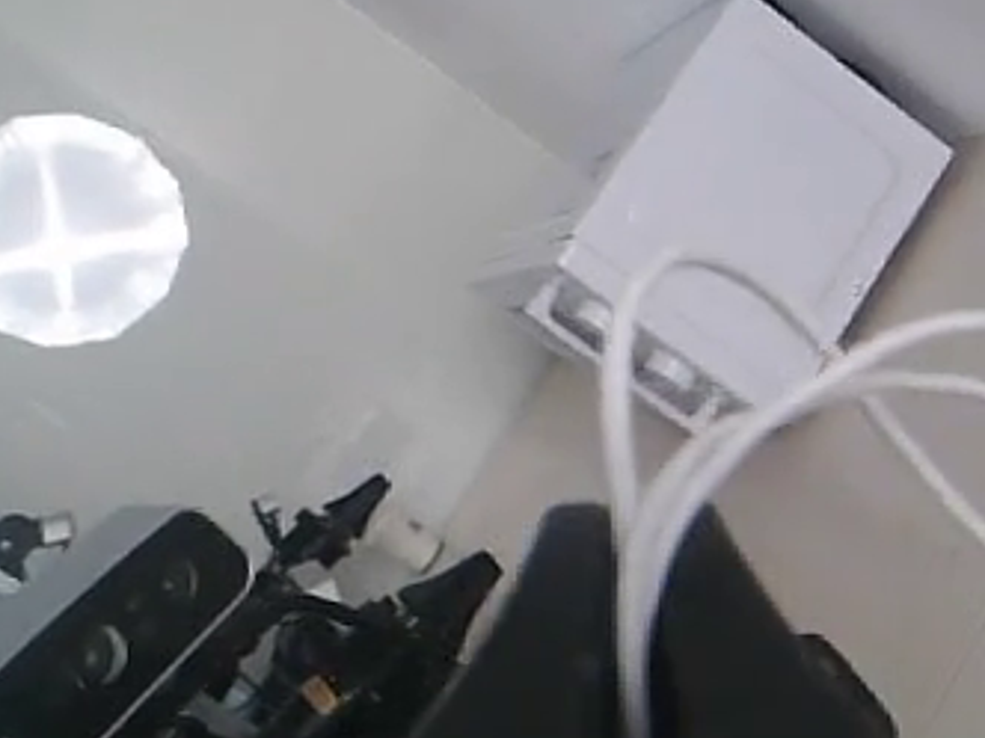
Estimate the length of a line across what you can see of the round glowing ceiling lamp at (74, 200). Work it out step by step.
Physical size ~ 33.0 cm
Edge pixels: (12, 336), (109, 126)
Size in the image = sqrt((109 - 12)**2 + (336 - 126)**2) = 231 px
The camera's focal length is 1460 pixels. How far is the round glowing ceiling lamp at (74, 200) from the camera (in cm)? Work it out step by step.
Depth = focal length * physical size / size in the image = 1460 * 33.0 / 231 = 208.6 cm
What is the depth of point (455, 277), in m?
2.252
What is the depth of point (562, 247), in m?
1.263
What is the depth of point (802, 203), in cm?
130.5
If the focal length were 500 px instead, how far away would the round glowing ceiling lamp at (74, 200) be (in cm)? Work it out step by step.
Depth = focal length * physical size / size in the image = 500 * 33.0 / 231 = 71.4 cm
